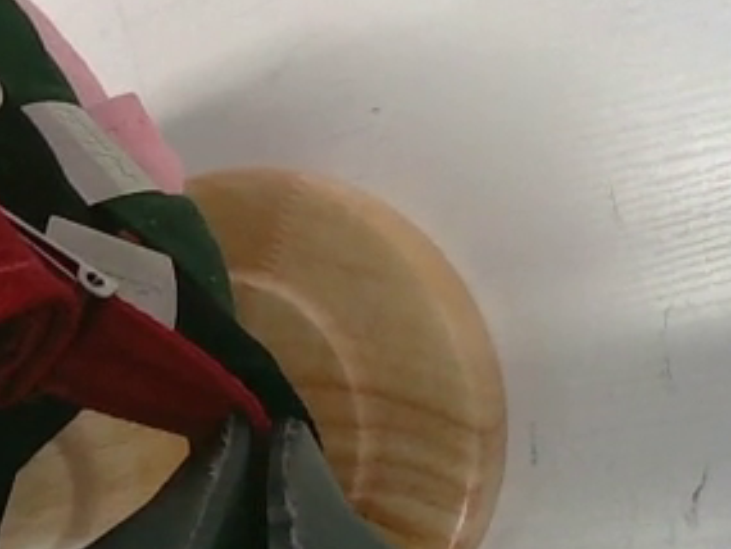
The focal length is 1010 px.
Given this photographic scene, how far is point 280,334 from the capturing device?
0.29 metres

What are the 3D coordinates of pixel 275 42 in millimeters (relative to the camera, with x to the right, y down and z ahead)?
(-28, -73, 319)

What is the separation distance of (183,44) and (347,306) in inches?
4.35

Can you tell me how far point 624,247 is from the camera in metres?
0.28

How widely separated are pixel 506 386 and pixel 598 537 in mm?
49

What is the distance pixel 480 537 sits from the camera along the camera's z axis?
288 mm

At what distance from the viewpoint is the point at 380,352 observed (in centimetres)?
28.5

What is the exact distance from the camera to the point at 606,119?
27.6cm

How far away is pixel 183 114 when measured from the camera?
0.33 m

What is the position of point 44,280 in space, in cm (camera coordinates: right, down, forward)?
(-4.1, 0.1, 12.6)

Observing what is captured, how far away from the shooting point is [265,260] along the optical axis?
295 millimetres

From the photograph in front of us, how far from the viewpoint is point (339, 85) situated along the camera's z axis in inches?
12.19

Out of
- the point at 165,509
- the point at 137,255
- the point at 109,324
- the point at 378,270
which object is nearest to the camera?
the point at 165,509

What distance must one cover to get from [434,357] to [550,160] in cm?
6.3

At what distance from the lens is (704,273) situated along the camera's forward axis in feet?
0.88

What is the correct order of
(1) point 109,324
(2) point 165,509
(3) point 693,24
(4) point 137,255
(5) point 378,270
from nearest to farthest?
(2) point 165,509, (1) point 109,324, (4) point 137,255, (3) point 693,24, (5) point 378,270

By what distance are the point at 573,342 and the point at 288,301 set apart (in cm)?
8.1

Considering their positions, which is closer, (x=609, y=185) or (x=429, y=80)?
(x=609, y=185)

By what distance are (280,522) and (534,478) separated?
19.7 centimetres

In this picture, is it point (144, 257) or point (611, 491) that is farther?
point (611, 491)

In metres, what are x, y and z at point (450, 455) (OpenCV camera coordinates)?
(0.023, 0.050, 0.279)

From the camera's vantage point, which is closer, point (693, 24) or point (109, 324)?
point (109, 324)

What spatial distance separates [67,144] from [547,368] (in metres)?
0.16
